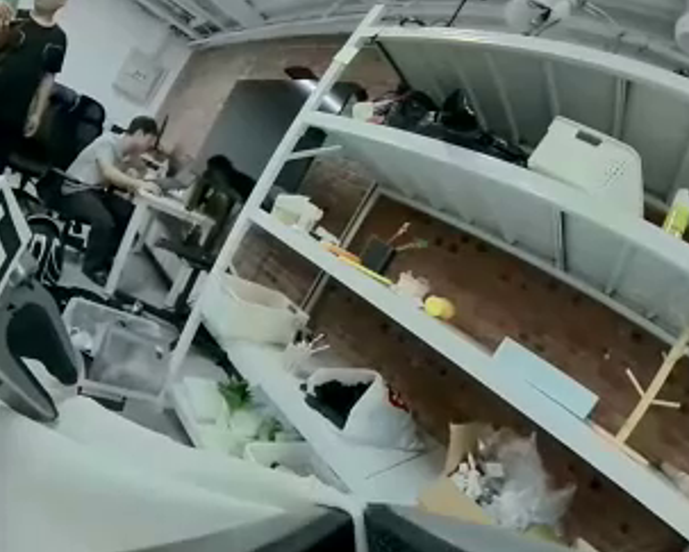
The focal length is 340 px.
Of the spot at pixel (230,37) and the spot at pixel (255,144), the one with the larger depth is the spot at pixel (230,37).
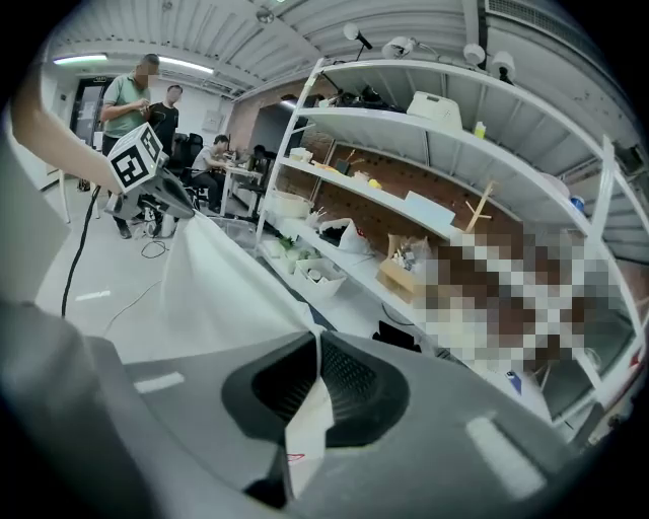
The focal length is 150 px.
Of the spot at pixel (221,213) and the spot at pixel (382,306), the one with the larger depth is the spot at pixel (221,213).
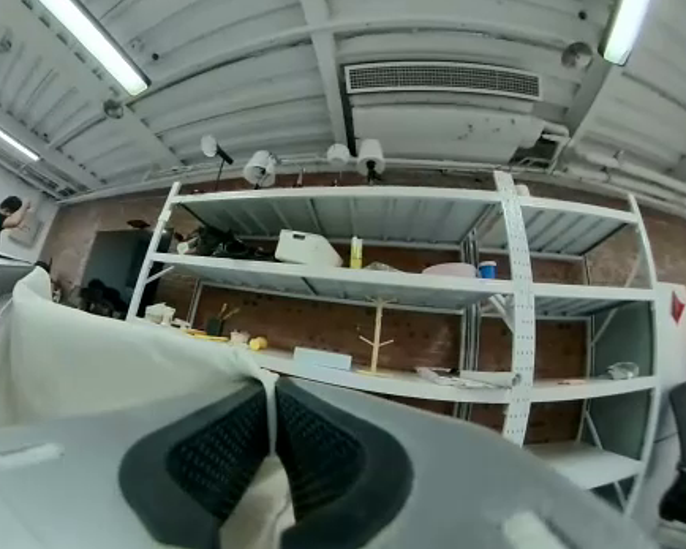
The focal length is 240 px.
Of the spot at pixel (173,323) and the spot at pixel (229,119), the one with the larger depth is the spot at pixel (229,119).
